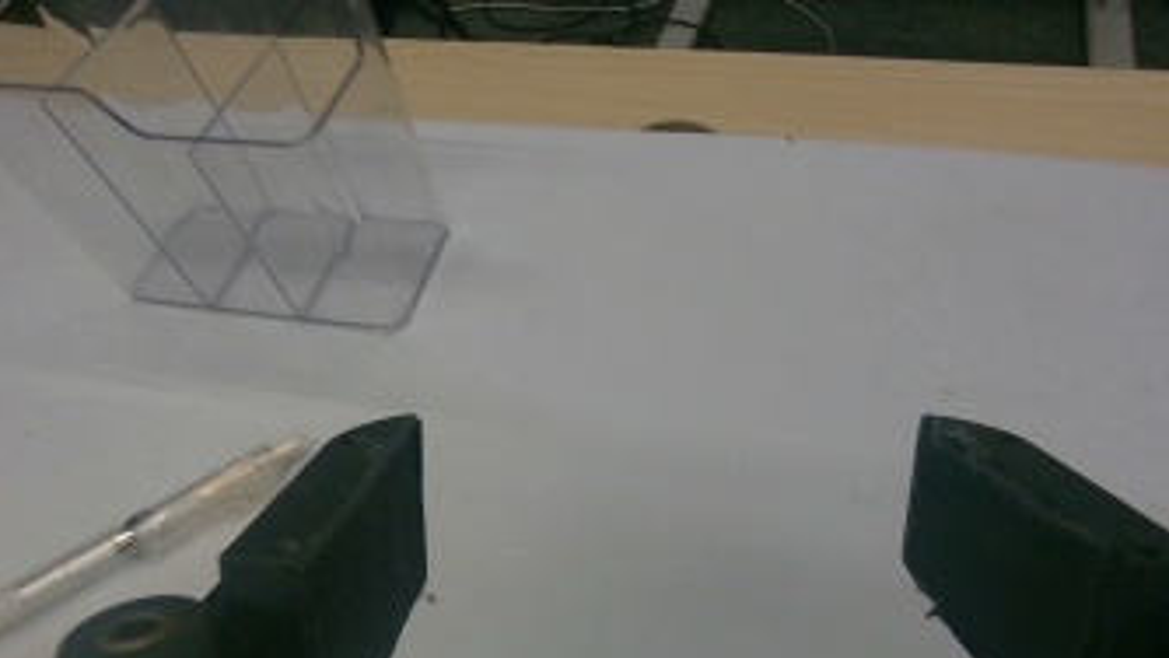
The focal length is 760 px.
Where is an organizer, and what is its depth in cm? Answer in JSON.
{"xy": [194, 162], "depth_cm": 24.1}
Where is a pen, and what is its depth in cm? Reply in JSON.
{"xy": [180, 516], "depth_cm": 25.4}
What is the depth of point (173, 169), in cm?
24.4
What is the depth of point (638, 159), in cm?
32.6
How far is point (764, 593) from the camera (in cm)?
22.0
